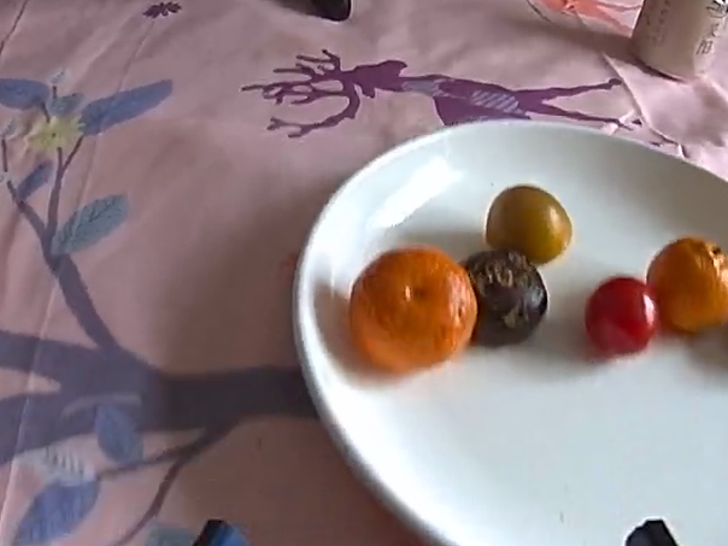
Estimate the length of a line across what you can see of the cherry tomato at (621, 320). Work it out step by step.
True size ≈ 3.0 cm
Edges: (621, 277), (621, 354)
Size in the image = 354 − 277 = 77 px
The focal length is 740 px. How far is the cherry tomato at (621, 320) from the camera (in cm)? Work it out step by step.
Distance = focal length × true size ÷ size in the image = 740 × 3.0 ÷ 77 = 28.8 cm
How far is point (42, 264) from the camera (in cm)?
29.1
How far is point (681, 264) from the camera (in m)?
0.30
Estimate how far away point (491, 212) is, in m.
0.31
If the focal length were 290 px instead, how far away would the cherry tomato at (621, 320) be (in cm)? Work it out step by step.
Distance = focal length × true size ÷ size in the image = 290 × 3.0 ÷ 77 = 11.3 cm
